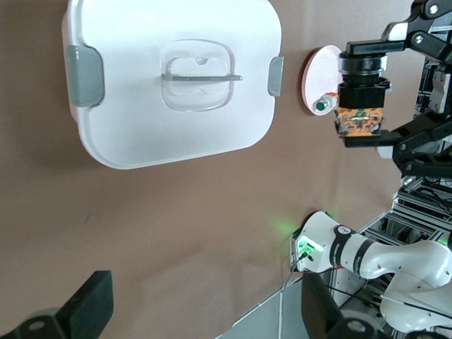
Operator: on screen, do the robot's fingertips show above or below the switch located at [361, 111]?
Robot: Below
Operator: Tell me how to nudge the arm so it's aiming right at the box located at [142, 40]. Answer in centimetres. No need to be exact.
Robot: 9 centimeters left and 20 centimeters up
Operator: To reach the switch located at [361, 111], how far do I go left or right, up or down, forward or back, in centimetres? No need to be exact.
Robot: 15 centimeters right, 11 centimeters up and 18 centimeters forward
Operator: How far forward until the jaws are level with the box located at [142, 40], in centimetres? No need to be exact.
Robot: Approximately 24 centimeters
